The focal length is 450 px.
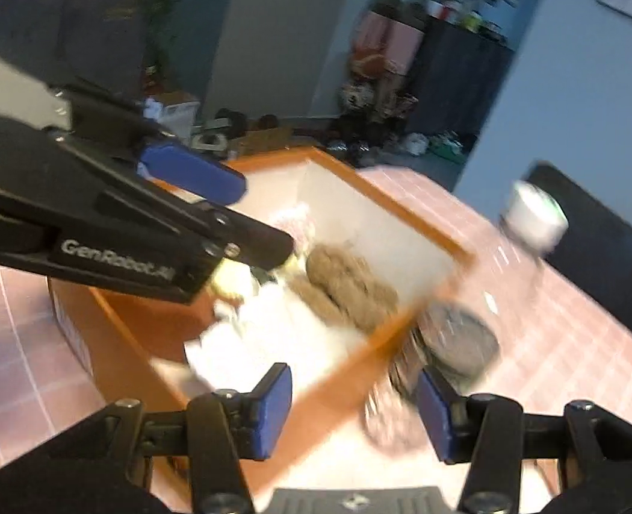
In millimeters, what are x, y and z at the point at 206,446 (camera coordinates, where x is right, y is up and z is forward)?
(-21, -34, 76)

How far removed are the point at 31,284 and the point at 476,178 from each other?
199.1 cm

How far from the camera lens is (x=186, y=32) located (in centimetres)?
188.0

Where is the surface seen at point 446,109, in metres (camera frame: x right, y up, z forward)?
(0.936, 1.086, 3.104)

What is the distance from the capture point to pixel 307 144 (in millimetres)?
2544

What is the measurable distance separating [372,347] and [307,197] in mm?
272

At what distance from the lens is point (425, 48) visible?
268.7 centimetres

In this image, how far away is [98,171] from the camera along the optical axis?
0.376 ft

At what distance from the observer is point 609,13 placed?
132.5 cm

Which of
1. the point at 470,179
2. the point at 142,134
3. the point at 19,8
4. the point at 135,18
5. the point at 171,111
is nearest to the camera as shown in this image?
the point at 142,134

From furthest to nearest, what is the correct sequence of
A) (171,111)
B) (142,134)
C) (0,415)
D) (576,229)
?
(171,111) > (576,229) > (0,415) > (142,134)

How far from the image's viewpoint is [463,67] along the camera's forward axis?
2.906 m

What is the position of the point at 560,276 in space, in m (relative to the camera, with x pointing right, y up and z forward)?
(0.395, -0.031, 0.657)

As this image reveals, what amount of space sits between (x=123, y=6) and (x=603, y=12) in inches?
72.26

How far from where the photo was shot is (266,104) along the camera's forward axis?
2.492 m

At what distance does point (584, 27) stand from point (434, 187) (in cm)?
134.5

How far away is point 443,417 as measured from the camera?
0.101m

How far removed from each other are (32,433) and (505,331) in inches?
12.92

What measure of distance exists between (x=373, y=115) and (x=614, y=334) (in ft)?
8.123

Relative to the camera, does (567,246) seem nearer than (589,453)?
No

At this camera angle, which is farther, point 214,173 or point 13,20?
point 13,20

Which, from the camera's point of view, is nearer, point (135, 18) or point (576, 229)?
point (576, 229)

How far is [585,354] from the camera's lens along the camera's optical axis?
512 millimetres
